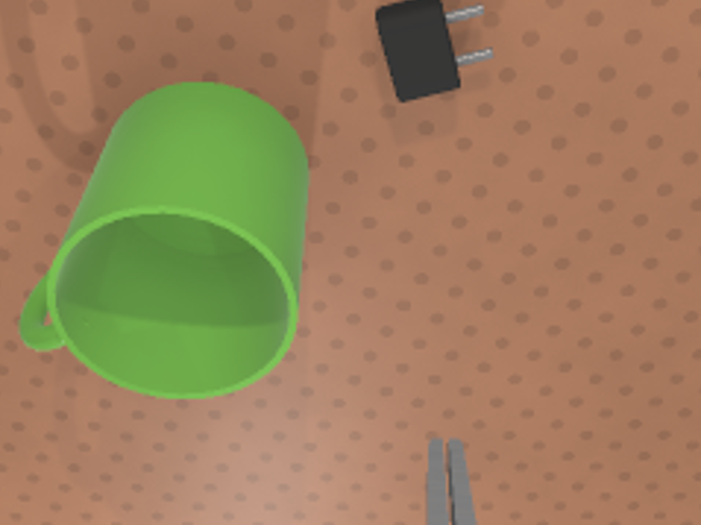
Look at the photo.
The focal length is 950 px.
| proximity winner the charger seen at (423, 45) vs the mug seen at (180, 271) | The charger. |
| Euclidean distance the mug seen at (180, 271) to the charger seen at (423, 45) | 15.2 centimetres. |
| the spot at pixel (200, 224) distance to camera | 42.8 centimetres. |
| the spot at pixel (500, 438) distance from lens | 51.6 centimetres. |
| nearer to lens (the spot at pixel (4, 426) / the spot at pixel (24, 21)) | The spot at pixel (24, 21). |
